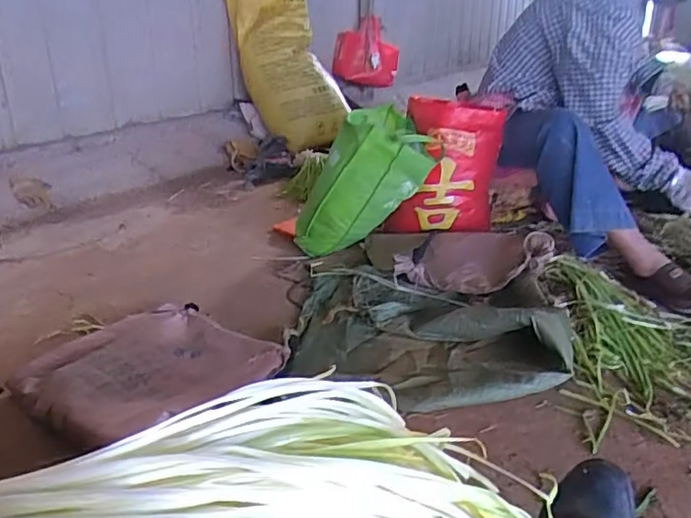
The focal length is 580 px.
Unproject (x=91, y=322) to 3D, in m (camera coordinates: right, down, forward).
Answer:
(-0.522, 0.131, 1.189)

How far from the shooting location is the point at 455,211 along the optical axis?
1.45 meters

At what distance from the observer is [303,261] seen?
1.43 metres

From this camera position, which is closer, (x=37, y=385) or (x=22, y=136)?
(x=37, y=385)

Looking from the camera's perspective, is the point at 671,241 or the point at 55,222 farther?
the point at 55,222

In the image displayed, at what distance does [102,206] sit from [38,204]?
0.18 metres

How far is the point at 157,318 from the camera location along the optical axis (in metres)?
1.12

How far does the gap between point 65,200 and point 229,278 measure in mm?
886

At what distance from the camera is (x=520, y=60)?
1.46m

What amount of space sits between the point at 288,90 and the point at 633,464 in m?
1.85

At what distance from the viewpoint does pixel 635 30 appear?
1.33 metres

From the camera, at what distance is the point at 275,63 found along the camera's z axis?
7.379 feet

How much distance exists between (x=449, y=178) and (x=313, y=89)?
3.501ft

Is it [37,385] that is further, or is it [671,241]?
[671,241]

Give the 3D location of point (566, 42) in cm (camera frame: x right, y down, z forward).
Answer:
(52.4, -51.3, 137.1)

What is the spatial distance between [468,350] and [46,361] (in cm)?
74.9

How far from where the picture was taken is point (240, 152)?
2.29m

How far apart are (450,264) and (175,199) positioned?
102.9cm

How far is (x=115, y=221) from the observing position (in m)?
1.71

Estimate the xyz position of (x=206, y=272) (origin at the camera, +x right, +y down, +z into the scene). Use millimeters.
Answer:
(-338, 32, 1411)

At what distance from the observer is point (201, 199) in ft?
6.33

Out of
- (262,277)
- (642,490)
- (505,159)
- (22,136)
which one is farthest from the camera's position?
(22,136)

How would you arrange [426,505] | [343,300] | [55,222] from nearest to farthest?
[426,505] < [343,300] < [55,222]
